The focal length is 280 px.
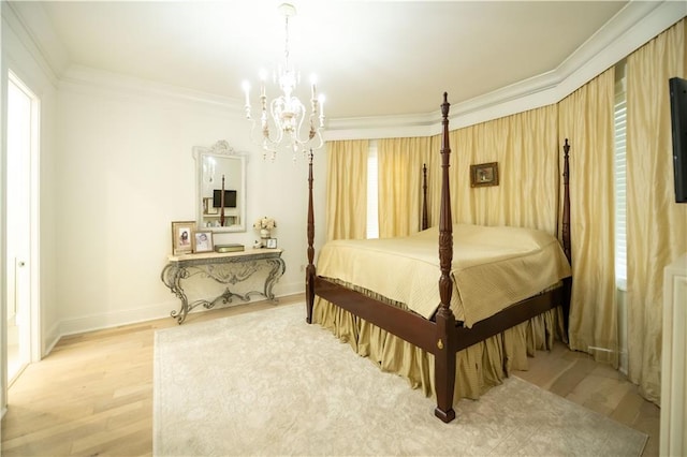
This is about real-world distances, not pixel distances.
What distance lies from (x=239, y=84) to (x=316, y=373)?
309 cm

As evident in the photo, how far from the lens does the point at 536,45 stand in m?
2.47

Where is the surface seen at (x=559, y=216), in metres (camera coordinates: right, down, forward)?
(2.31, -0.13, 2.99)

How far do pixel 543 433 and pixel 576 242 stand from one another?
180 centimetres

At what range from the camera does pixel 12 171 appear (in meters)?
2.24

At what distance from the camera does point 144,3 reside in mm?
1936

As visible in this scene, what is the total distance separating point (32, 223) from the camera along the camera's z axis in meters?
2.26

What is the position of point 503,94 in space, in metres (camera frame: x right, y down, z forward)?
(1.93, -1.61, 3.37)

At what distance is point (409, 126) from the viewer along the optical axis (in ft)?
14.1

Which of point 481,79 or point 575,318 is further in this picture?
point 481,79

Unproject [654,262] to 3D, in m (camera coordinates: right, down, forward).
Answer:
(2.06, 0.22, 1.86)

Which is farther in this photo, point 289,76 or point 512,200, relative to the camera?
point 512,200

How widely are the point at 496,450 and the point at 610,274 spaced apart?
1859 millimetres

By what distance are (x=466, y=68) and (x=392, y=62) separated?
0.79 m

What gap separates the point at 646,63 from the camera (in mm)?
1939

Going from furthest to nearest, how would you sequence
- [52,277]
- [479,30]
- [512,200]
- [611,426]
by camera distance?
[512,200]
[52,277]
[479,30]
[611,426]

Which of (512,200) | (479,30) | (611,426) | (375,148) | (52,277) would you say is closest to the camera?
(611,426)

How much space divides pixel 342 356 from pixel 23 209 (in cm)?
285

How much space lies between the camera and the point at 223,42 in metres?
2.37

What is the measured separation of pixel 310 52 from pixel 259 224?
2206 mm

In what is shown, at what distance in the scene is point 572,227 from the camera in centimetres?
264

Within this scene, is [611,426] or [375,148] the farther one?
[375,148]

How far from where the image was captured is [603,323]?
235 centimetres
